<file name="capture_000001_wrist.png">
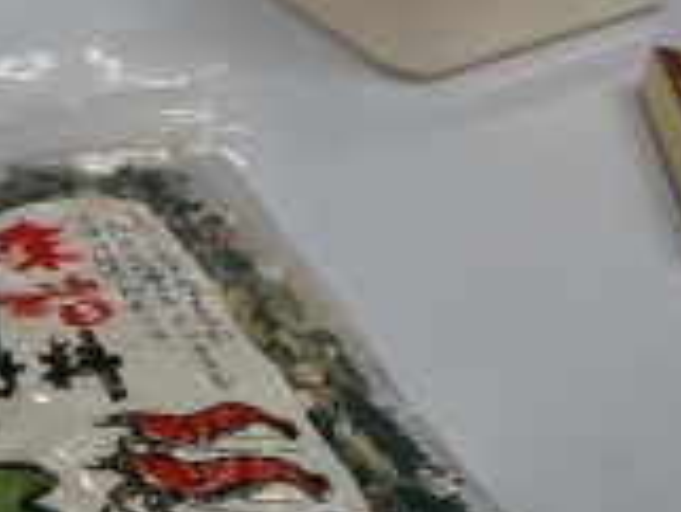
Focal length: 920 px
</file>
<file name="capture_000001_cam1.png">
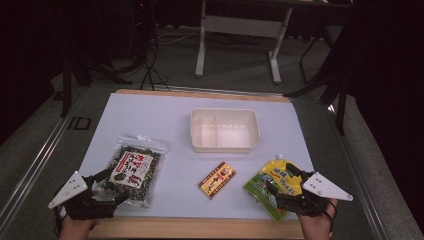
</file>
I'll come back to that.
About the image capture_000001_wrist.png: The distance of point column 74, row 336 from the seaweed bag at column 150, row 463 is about 38 mm.
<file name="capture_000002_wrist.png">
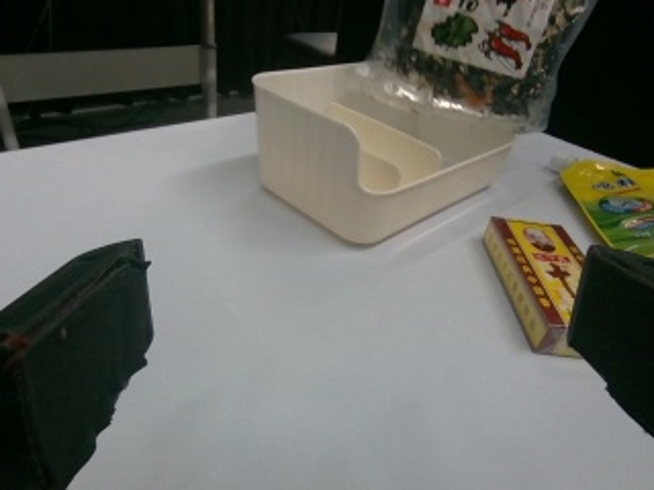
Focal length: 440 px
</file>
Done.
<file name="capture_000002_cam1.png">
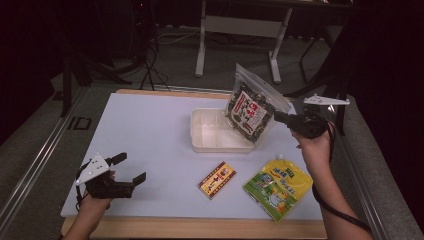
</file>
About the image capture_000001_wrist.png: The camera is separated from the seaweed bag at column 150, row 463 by 170 mm.
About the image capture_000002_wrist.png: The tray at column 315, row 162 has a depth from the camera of 313 mm.
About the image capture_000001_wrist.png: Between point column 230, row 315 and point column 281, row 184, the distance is 88 mm.
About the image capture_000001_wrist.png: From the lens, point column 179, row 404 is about 184 mm away.
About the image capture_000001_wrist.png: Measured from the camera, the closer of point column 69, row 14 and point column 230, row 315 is point column 230, row 315.
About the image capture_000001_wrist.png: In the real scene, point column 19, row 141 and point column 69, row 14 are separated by 93 mm, point to point.
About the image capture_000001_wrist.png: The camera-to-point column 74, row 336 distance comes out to 194 mm.
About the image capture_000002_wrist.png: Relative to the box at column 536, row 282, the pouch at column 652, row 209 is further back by 105 mm.
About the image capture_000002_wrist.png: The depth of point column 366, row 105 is 444 mm.
